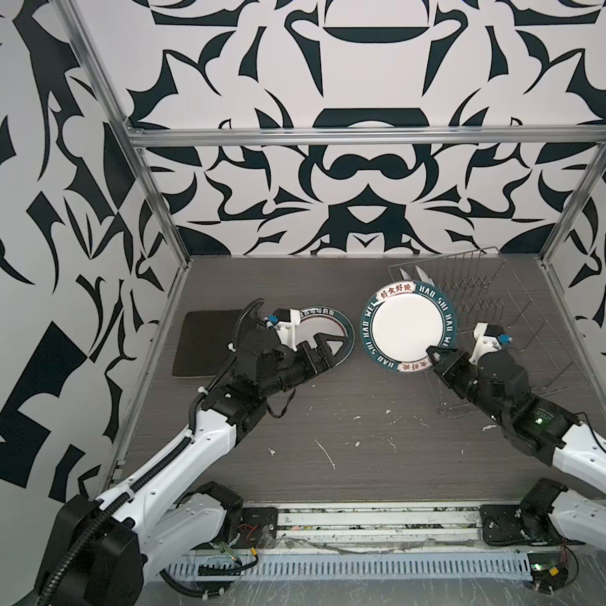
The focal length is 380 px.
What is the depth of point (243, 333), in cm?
59.8
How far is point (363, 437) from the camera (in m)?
0.880
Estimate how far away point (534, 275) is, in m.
1.238
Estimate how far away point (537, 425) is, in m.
0.561
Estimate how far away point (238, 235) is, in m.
1.228
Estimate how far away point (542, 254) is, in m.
1.282
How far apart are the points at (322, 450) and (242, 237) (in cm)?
71.8
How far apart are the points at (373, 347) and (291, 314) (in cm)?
18.7
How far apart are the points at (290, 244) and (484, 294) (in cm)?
62.5
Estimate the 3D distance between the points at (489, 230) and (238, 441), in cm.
99.3
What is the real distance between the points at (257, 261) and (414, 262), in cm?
52.2
